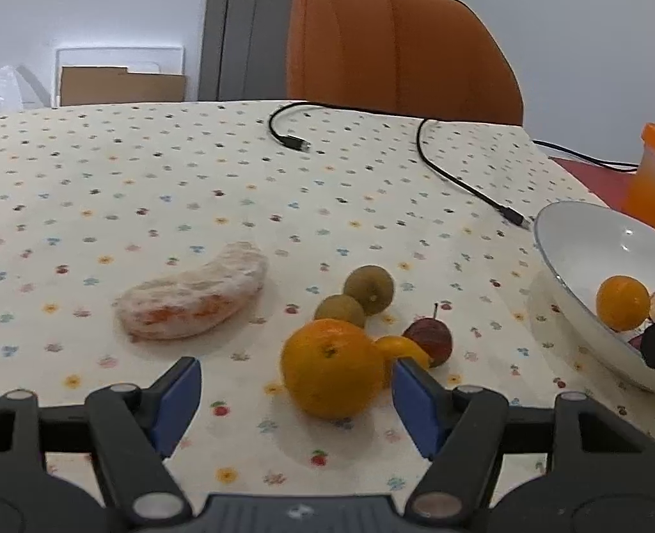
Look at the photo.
**Which one is less deep in the scene, the spot at (x=40, y=86) or the spot at (x=10, y=372)?**
spot at (x=10, y=372)

**For the log: distance between the spot at (x=232, y=437) and the spot at (x=196, y=80), in centimetres?**
161.1

**Depth reading at the spot at (x=627, y=364), in centimetres?**
21.9

